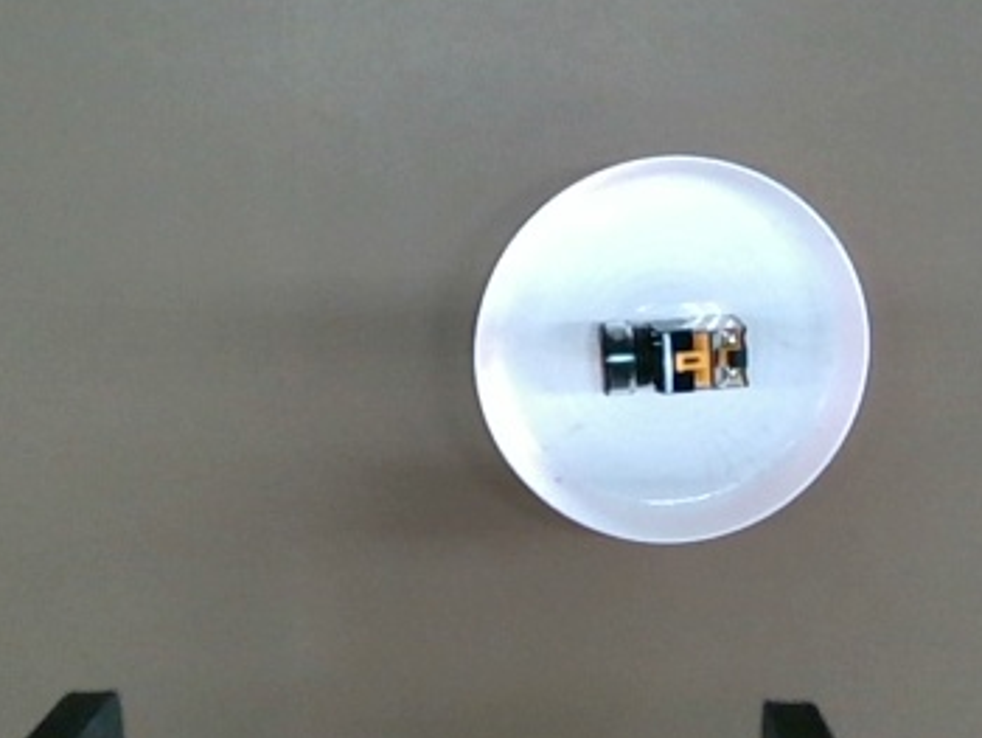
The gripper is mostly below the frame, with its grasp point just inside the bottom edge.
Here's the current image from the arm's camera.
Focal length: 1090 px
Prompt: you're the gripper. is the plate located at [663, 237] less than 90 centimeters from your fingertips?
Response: Yes.

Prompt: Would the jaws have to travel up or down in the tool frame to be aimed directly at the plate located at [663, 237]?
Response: Up.

